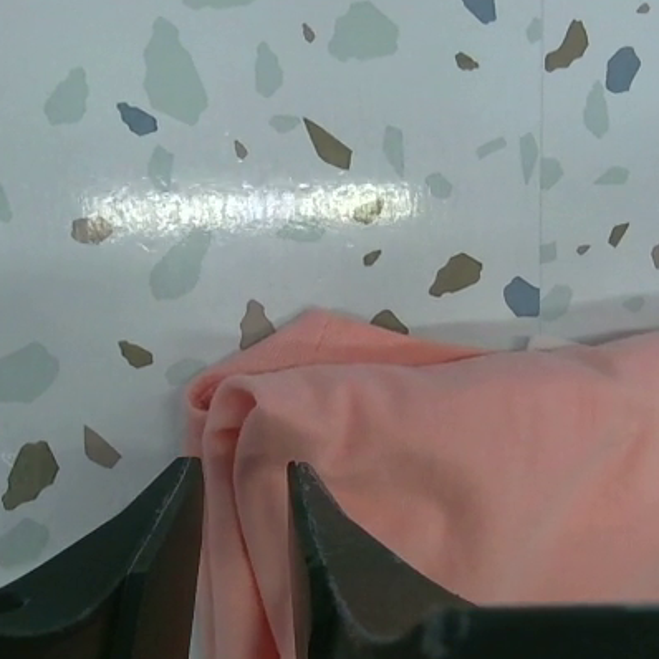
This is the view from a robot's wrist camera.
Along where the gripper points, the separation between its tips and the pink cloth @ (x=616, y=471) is 2.0 centimeters.
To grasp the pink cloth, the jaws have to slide right.
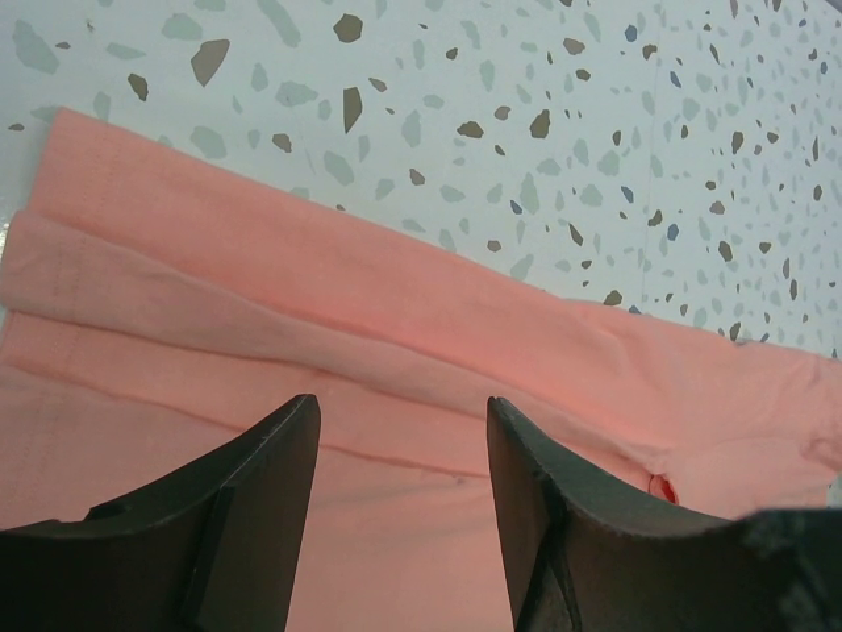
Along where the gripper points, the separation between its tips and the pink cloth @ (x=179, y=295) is 8.6 centimeters.
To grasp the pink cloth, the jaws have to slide left.
